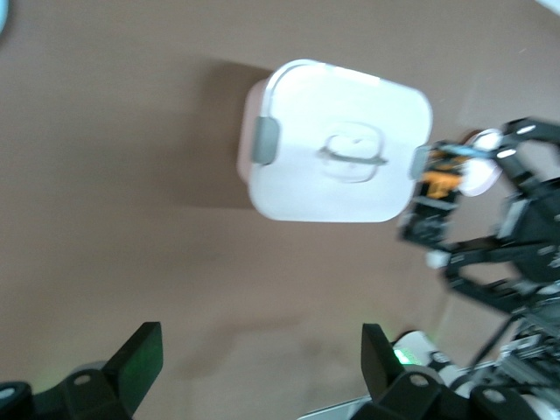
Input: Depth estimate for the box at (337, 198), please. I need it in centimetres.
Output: around 56.9 cm
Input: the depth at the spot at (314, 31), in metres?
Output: around 0.615 m
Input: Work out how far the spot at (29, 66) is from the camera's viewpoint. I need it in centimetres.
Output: around 45.6 cm
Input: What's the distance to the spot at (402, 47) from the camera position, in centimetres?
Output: around 71.2 cm
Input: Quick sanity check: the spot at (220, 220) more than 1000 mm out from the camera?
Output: no
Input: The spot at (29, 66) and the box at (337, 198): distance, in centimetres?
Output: around 48.2 cm
